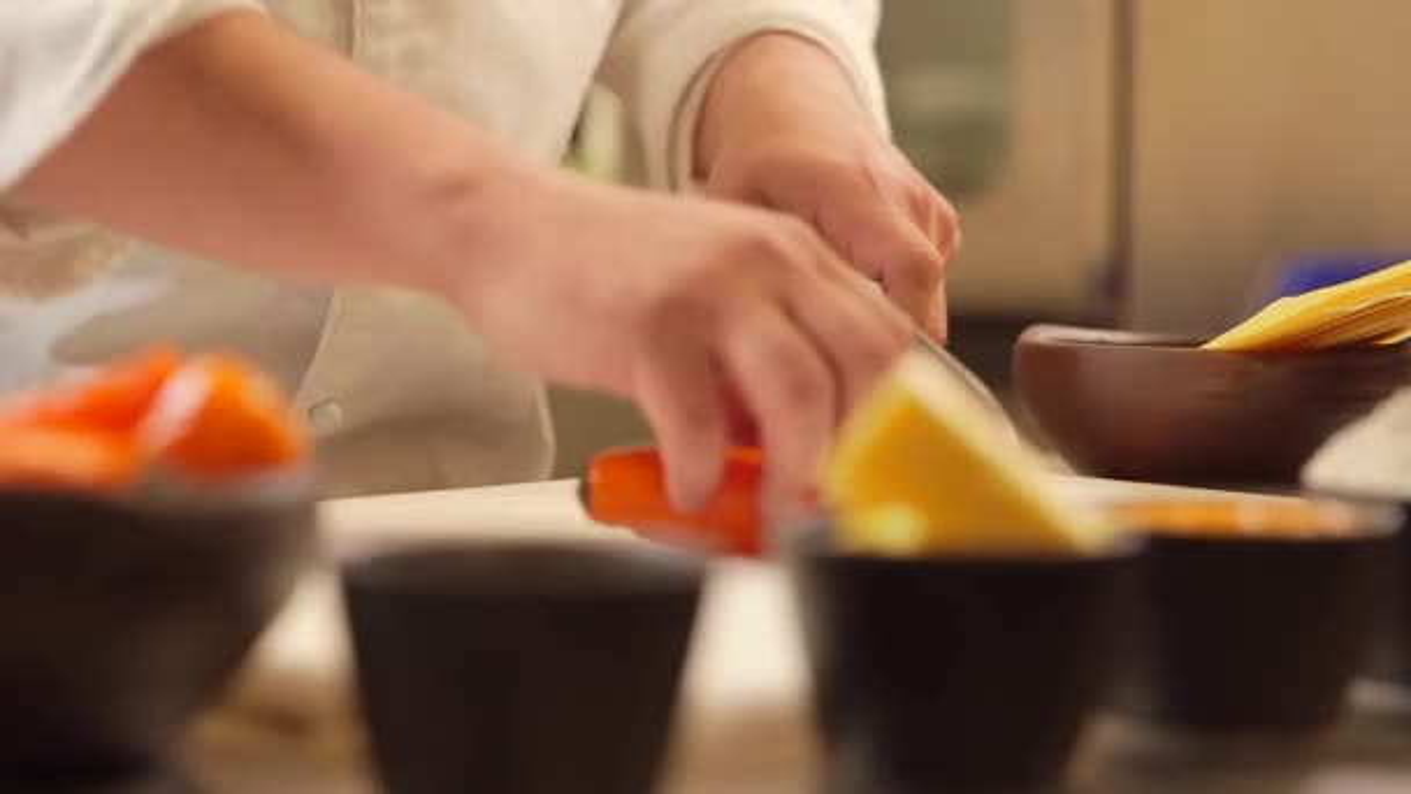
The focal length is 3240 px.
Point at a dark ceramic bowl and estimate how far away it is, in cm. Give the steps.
Pixel: (1256, 623)
Opposite edges: (1115, 690), (1395, 551)
Size in the image = √((1395 - 1115)² + (690 - 551)²) = 313 px
Actual size ≈ 8.6 cm
Depth = focal length · actual size / size in the image = 3240 · 8.6 / 313 = 89.0 cm
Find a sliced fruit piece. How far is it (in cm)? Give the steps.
Pixel: (945, 474)
Opposite edges: (843, 430), (1108, 544)
Size in the image = √((1108 - 843)² + (544 - 430)²) = 288 px
Actual size ≈ 7.4 cm
Depth = focal length · actual size / size in the image = 3240 · 7.4 / 288 = 83.2 cm
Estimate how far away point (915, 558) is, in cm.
80.4
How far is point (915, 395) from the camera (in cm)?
82.6
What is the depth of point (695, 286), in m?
1.017
